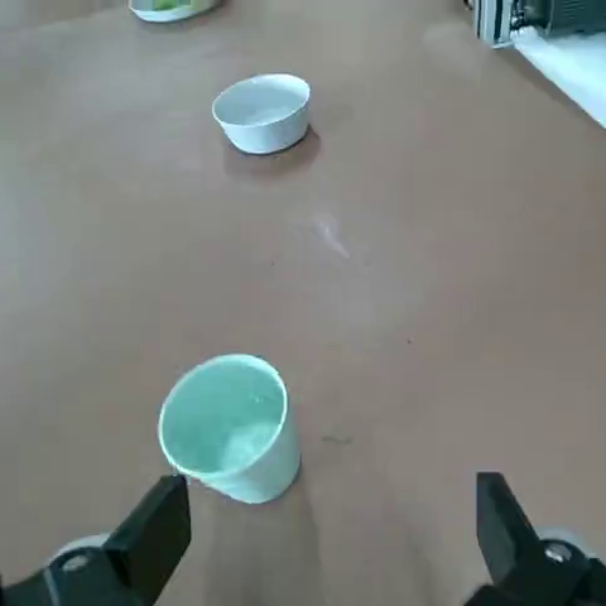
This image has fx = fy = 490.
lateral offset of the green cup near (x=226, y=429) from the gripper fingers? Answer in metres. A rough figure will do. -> 0.09 metres left
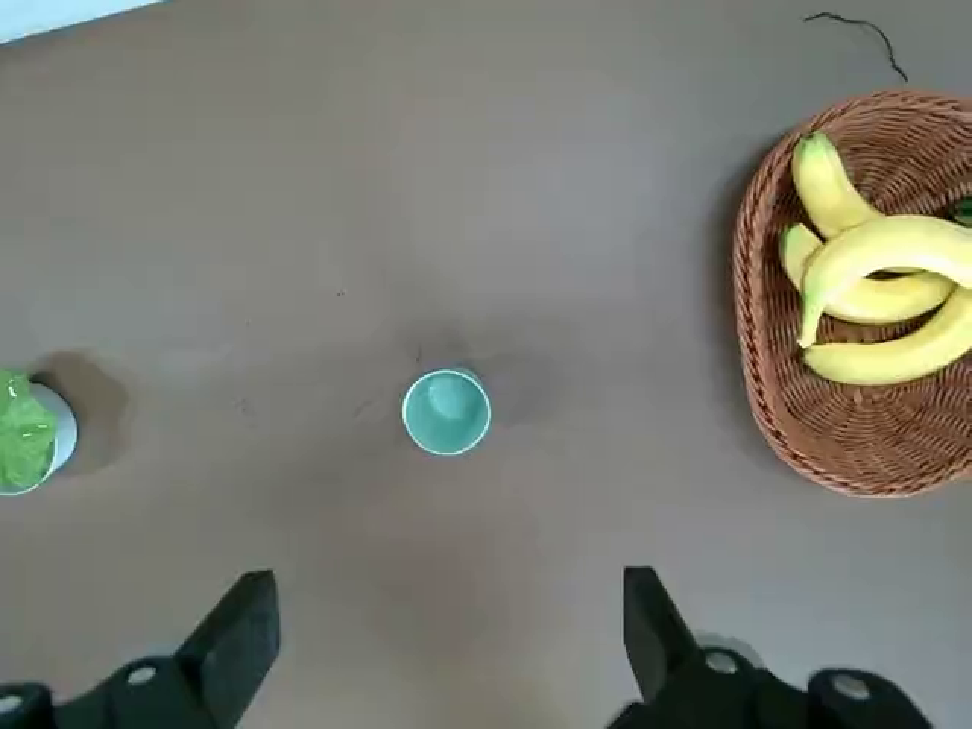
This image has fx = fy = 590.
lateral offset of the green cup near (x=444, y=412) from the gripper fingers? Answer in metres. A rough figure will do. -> 0.04 metres left
